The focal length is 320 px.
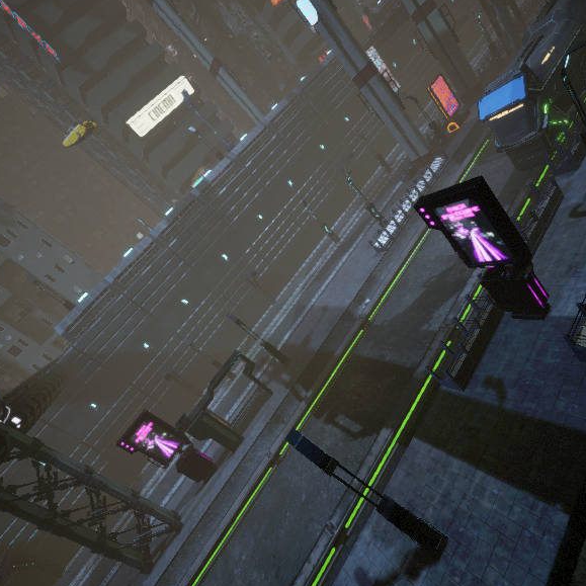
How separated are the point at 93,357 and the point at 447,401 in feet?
95.2

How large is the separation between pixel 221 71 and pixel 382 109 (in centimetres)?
2028

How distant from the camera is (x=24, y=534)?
26505 millimetres

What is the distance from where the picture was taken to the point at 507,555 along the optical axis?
315 inches

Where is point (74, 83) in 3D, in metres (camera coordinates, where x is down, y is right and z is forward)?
(-24.52, -25.63, 38.62)

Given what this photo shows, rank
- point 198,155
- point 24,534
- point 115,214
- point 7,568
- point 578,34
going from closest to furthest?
point 578,34, point 7,568, point 24,534, point 198,155, point 115,214

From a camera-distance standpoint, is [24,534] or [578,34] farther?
[24,534]

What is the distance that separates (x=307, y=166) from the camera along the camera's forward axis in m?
38.7

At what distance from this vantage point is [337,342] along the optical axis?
22075 millimetres

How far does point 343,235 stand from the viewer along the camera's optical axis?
1362 inches

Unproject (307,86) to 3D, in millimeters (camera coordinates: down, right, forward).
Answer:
(-24704, 1701, 39254)

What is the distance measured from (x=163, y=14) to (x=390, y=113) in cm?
2775

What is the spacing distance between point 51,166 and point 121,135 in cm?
2881

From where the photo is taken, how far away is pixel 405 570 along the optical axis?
9390 millimetres

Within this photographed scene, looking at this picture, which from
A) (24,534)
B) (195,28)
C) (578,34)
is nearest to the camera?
(578,34)

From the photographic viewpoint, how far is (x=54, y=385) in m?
23.6

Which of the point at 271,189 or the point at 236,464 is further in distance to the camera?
the point at 271,189

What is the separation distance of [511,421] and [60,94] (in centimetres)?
5892

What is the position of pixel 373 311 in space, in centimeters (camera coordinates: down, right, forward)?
(125, 546, 2178)

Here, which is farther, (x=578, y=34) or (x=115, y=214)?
(x=115, y=214)

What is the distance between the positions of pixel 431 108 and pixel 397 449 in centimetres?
4616

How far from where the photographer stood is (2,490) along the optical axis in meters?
16.4

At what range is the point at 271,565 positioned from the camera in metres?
14.2
